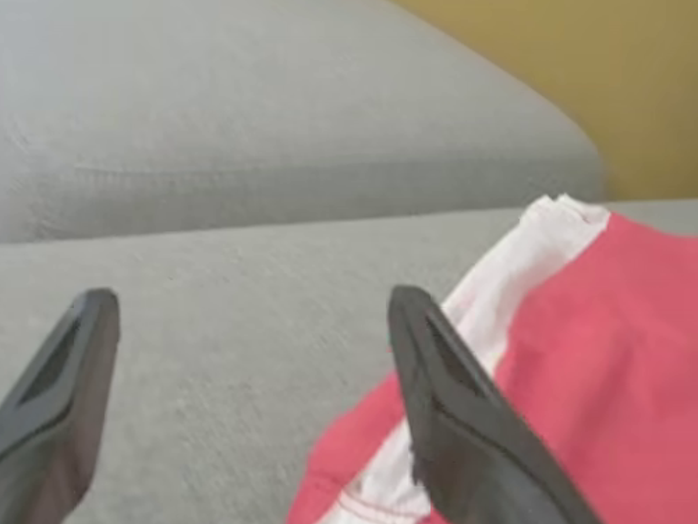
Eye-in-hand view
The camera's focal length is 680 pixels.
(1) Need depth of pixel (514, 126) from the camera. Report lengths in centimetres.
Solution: 62.5 centimetres
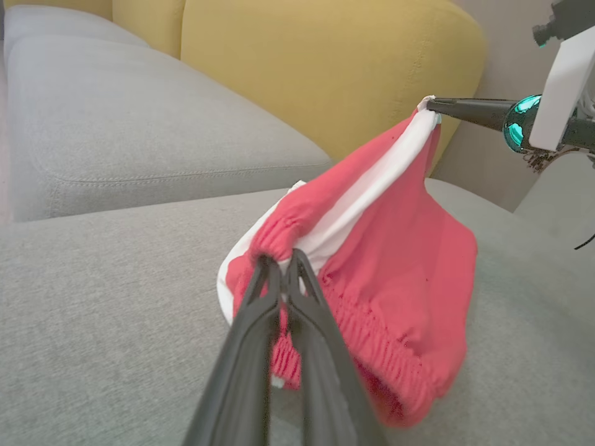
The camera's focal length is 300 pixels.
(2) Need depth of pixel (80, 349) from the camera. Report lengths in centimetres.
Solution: 15.0 centimetres
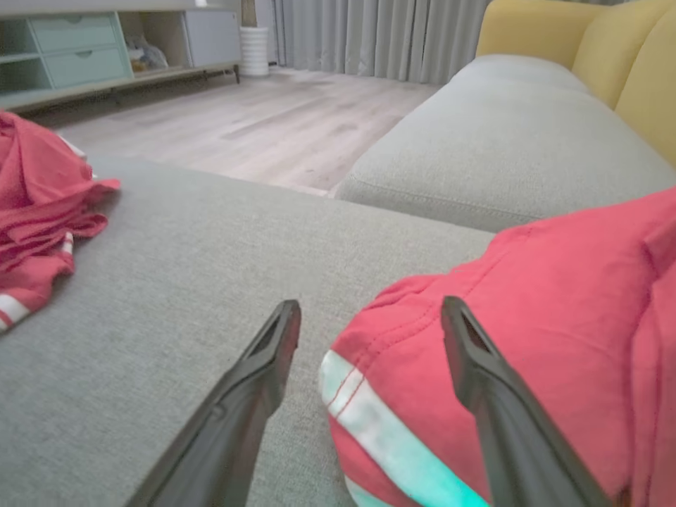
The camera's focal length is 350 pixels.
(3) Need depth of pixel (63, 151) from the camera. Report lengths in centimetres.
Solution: 31.4 centimetres
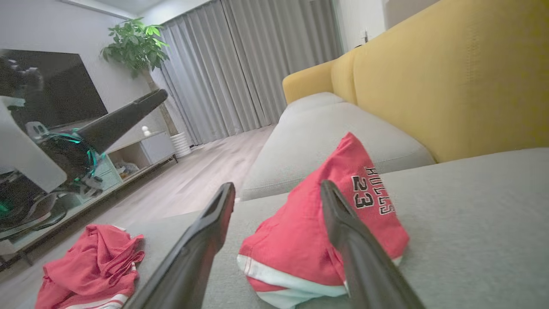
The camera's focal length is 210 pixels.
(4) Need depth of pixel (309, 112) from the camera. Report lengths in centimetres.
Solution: 139.5 centimetres
